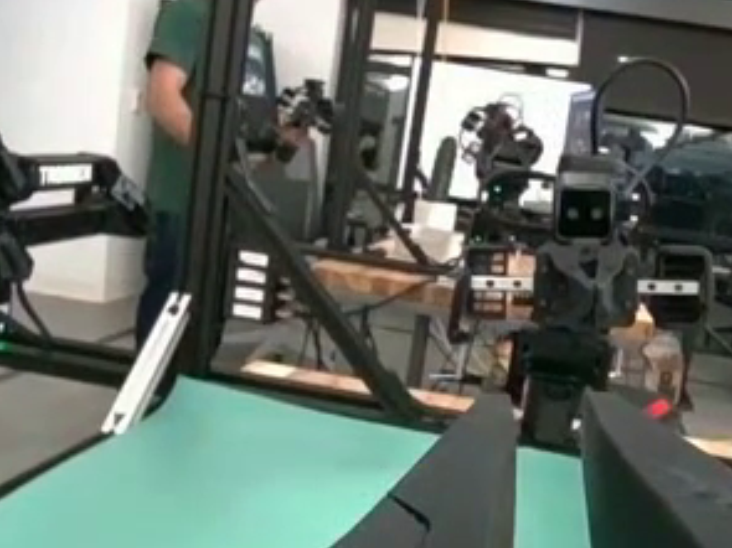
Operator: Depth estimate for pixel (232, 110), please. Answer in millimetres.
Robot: 783 millimetres
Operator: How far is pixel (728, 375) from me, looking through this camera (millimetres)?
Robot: 4443 millimetres
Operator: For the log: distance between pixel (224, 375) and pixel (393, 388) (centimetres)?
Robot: 18.8 centimetres
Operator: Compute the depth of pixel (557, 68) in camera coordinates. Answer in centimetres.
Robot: 419.6 centimetres
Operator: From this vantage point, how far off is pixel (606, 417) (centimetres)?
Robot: 9.5 centimetres
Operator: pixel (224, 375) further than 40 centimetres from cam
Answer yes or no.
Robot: yes
